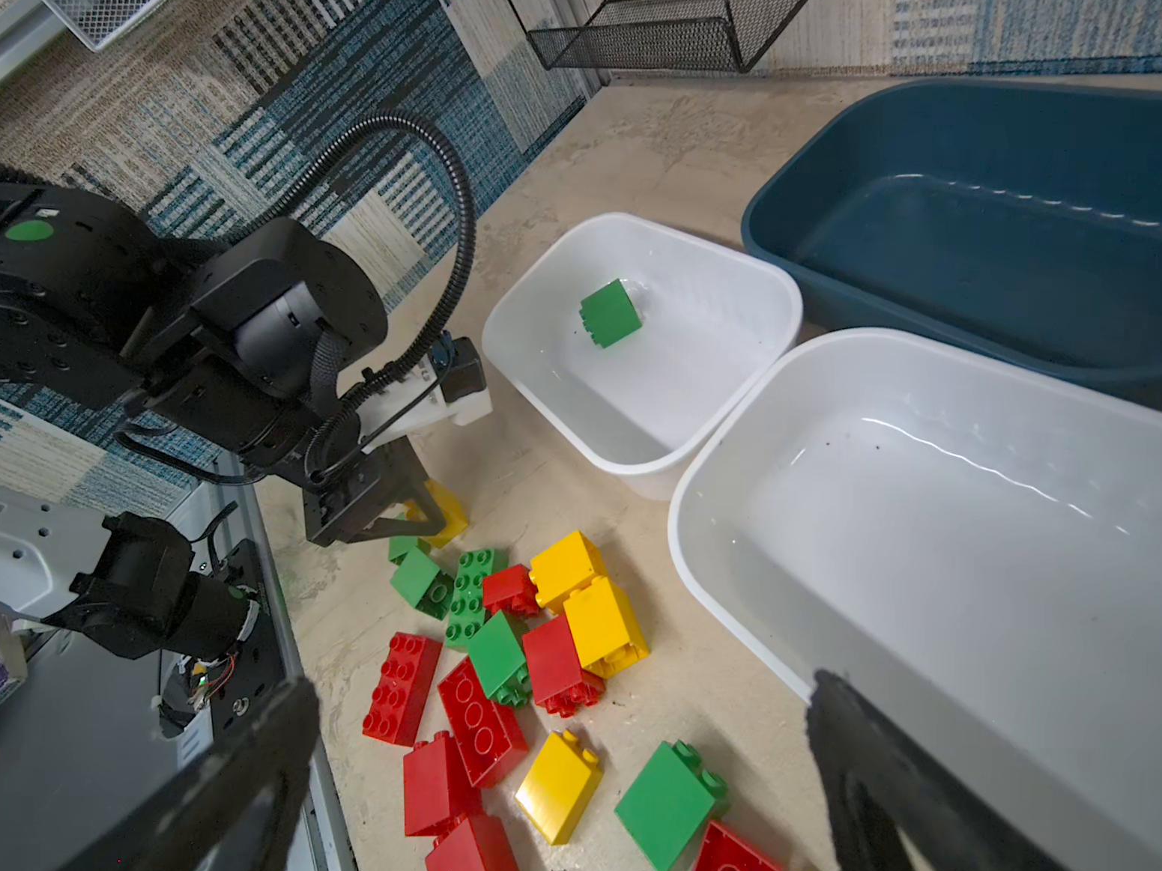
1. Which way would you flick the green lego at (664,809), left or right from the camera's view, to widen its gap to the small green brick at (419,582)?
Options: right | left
right
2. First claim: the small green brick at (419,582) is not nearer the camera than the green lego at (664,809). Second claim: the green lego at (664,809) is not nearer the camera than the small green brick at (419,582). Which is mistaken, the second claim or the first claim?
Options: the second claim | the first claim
the second claim
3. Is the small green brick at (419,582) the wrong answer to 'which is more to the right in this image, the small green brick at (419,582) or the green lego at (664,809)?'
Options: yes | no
yes
